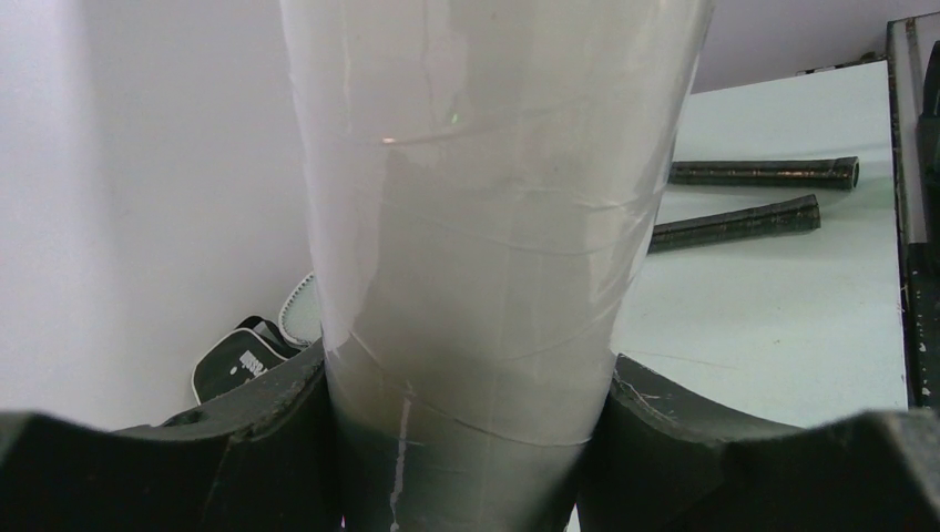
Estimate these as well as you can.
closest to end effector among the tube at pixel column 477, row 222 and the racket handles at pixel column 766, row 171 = tube
